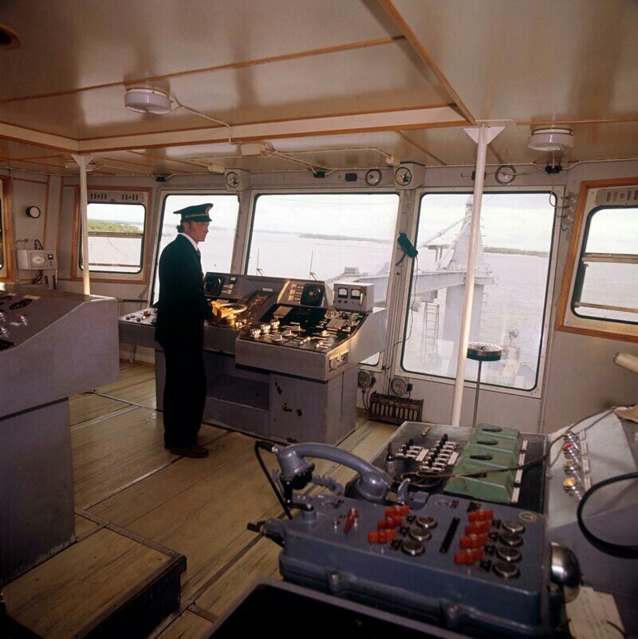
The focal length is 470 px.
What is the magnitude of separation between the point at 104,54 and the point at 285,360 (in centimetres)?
213

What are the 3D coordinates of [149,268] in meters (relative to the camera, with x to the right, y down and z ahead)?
(-2.21, -0.67, 6.19)

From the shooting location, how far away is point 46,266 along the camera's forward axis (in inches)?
245

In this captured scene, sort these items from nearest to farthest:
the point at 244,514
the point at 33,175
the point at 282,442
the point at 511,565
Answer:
the point at 511,565
the point at 244,514
the point at 282,442
the point at 33,175

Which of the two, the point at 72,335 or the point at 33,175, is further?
the point at 33,175

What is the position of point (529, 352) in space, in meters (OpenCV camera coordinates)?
(1.85, 0.29, 4.19)

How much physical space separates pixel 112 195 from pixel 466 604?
6.51 m

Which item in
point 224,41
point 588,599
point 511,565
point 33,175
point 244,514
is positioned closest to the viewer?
point 511,565

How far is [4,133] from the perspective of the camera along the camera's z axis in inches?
145

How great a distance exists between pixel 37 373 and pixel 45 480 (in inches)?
22.7

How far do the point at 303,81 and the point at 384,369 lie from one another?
2961mm

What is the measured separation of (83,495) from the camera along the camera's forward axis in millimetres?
2971

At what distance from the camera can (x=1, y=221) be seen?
591 centimetres

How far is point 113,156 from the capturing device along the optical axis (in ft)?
15.8

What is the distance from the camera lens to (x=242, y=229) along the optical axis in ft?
18.0

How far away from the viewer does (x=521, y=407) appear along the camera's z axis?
415cm

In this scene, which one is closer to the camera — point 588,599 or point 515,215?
point 588,599

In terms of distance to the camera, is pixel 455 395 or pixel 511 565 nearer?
pixel 511 565

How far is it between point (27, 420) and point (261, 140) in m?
2.38

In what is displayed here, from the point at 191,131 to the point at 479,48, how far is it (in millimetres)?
2514

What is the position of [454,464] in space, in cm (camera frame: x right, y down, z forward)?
(48, 51, 167)

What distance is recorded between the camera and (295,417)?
3.78 metres

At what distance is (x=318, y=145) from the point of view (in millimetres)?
3754
